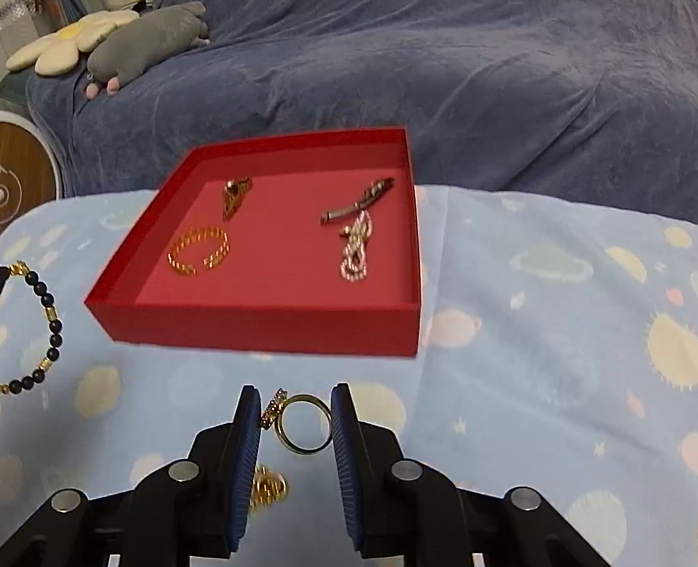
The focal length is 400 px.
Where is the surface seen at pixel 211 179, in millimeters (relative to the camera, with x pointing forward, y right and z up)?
(433, -159, 123)

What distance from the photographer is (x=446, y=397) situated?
0.228 metres

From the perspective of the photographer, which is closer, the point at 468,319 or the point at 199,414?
the point at 199,414

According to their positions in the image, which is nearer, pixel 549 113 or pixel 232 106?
pixel 549 113

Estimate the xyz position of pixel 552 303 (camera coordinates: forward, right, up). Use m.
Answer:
(0.262, 0.150, -0.014)

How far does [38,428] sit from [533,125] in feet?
2.878

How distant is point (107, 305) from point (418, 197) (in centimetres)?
28.8

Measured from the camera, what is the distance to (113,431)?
0.224 m

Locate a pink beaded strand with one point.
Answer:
(355,253)

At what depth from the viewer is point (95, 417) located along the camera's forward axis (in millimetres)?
232

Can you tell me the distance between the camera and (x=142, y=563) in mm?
46

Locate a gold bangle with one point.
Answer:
(199, 253)

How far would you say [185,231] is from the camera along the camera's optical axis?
0.374 metres

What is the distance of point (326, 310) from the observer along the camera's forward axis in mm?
223

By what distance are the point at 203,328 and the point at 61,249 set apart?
30.2 cm

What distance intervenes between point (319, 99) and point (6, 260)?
26.09 inches

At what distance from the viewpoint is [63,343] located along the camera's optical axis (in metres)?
0.284

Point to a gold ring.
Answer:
(306, 423)

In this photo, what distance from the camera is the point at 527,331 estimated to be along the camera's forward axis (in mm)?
250

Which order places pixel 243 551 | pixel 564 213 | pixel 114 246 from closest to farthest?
pixel 243 551 < pixel 564 213 < pixel 114 246

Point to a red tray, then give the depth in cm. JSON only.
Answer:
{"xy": [255, 319], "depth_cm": 23.5}
